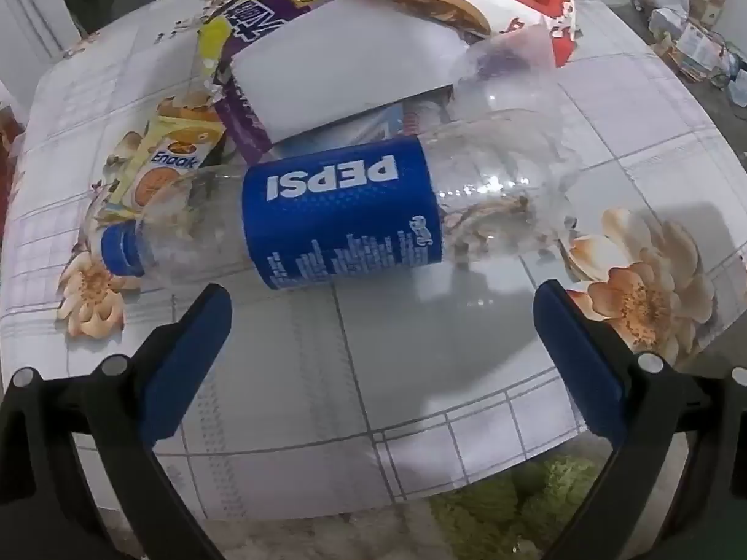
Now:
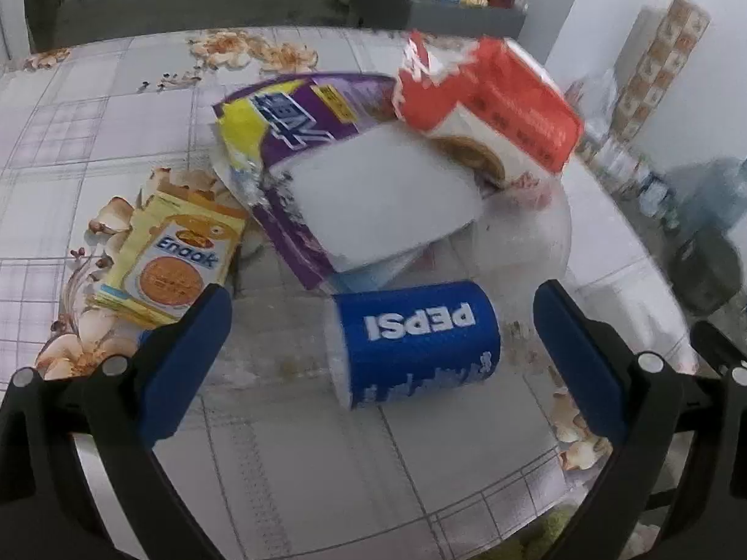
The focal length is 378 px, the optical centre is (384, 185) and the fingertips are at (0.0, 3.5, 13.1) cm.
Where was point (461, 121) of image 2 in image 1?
out of view
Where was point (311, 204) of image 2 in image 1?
[252, 84]
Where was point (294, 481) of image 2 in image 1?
[237, 375]
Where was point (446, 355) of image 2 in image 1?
[358, 218]
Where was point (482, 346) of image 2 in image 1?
[409, 208]
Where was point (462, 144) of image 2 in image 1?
out of view
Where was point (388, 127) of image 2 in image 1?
[345, 0]
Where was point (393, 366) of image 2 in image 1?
[292, 229]
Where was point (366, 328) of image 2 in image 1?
[266, 188]
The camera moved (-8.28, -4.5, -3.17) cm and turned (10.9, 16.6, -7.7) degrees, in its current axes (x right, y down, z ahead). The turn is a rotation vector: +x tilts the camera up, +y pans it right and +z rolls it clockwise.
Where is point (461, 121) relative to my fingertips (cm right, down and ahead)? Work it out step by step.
Same point in image 1: out of view, so can't triangulate
Estimated depth ~ 25.3 cm
Right of the camera = (x - centre x) * depth / focal length = (461 - 384) * 25.3 / 378 = 5.2 cm
Down from the camera = (y - centre y) * depth / focal length = (121 - 185) * 25.3 / 378 = -4.3 cm
From the fingertips = (right, down, depth) - fingertips = (5.2, -4.3, 25.3) - (0.0, 3.5, 13.1) = (5.2, -7.8, 12.2) cm
Would the fingertips close on that exact spot? no
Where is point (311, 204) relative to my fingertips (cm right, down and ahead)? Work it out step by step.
Same point in image 1: (252, 84)
Lens distortion: small
With the camera's turn undone = (252, 84) rotated by (-10.9, -16.6, 7.7) degrees = (132, 123)
Disparity in x = 132 - 311 = -179 px
Pixels from centre = 132 - 384 = -252 px
Depth = (focal length * move right - pixels from centre * move ahead) / disparity = (378 * (-8.28) - (-252) * (-3.17)) / (-179) = (-3129.84 - 798.84) / (-179) = -3928.68 / (-179) = 21.9 cm
Right of the camera = (x - centre x) * depth / focal length = (311 - 384) * 21.9 / 378 = -4.2 cm
Down from the camera = (y - centre y) * depth / focal length = (204 - 185) * 21.9 / 378 = 1.1 cm
From the fingertips = (right, down, depth) - fingertips = (-4.2, 1.1, 21.9) - (0.0, 3.5, 13.1) = (-4.2, -2.4, 8.8) cm
Would the fingertips close on that exact spot? no
